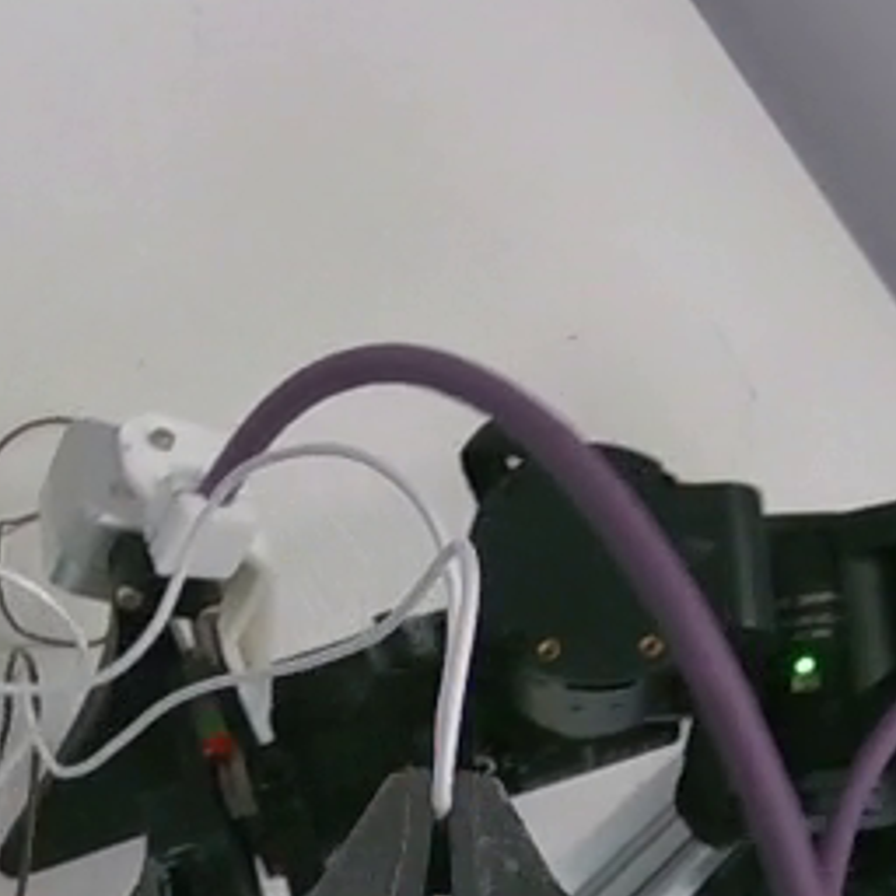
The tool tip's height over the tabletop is 0.346m.
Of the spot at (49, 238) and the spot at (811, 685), the spot at (49, 238) is lower.
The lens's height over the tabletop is 0.477m.
